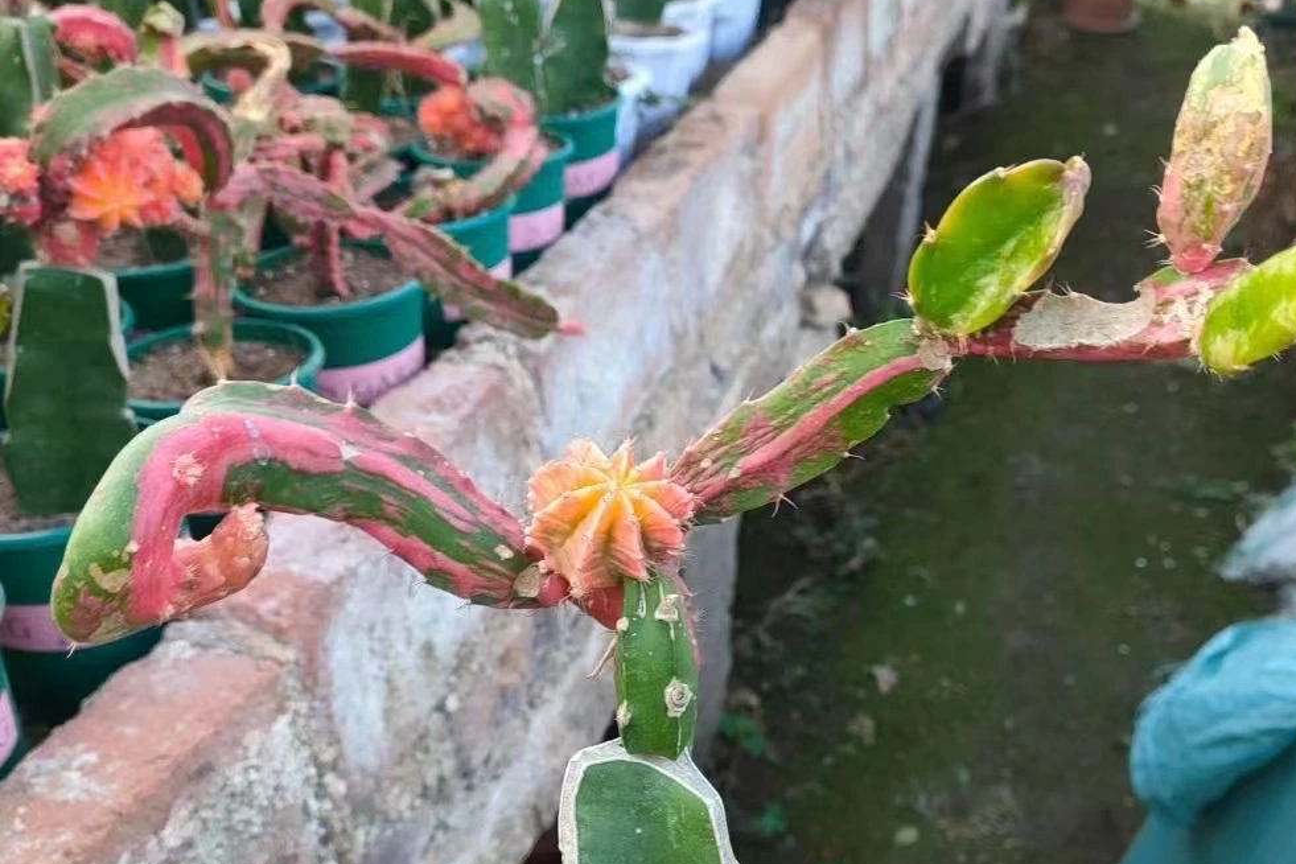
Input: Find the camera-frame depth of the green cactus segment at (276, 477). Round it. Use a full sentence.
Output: From the viewpoint of this photo, the green cactus segment at (276, 477) is 18 in away.
